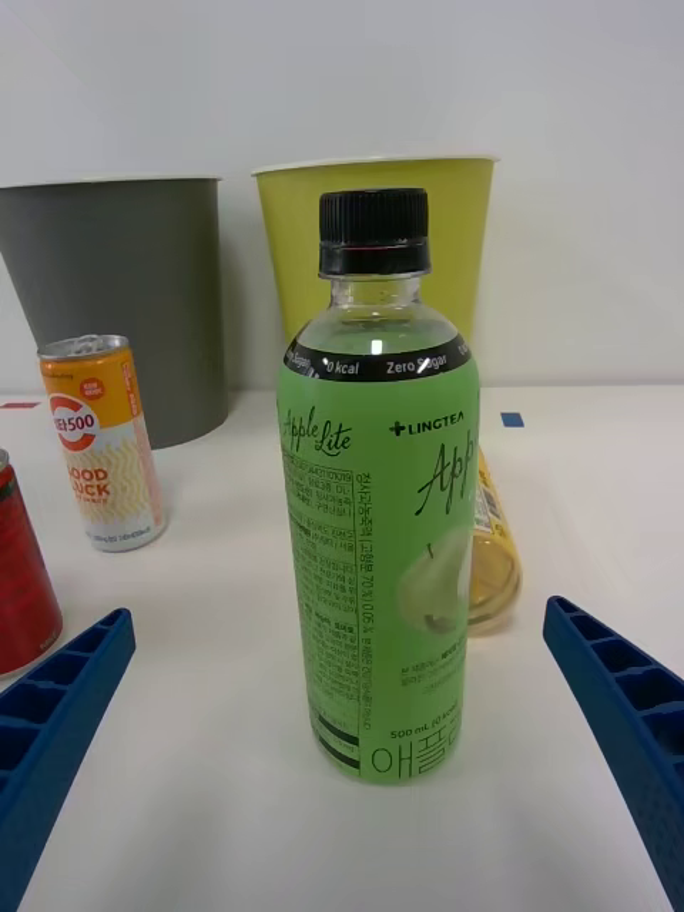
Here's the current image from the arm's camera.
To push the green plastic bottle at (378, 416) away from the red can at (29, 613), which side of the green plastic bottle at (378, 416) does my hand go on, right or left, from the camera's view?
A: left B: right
A

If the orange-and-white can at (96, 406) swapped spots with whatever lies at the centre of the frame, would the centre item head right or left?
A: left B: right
A

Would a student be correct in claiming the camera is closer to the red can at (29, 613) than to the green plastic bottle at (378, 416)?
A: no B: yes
A

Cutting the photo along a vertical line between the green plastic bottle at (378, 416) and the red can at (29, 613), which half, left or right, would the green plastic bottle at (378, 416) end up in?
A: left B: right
B

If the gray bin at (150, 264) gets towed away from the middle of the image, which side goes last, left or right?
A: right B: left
A

